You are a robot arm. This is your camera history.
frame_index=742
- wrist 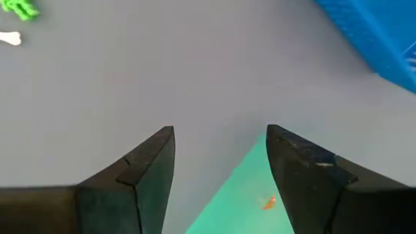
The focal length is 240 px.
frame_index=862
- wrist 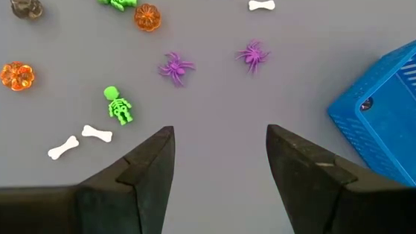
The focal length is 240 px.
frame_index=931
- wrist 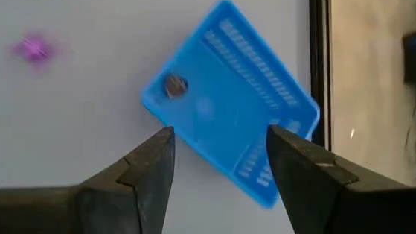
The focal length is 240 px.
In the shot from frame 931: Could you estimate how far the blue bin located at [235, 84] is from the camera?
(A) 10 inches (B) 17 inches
(A) 10 inches
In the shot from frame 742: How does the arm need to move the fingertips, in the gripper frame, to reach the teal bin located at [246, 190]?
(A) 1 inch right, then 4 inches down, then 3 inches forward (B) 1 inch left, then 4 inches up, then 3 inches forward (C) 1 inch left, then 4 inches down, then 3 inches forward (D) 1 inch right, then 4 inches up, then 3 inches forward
(A) 1 inch right, then 4 inches down, then 3 inches forward
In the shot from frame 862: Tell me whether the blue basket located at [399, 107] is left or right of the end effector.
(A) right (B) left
(A) right
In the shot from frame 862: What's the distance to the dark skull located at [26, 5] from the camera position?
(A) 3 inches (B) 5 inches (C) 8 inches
(C) 8 inches
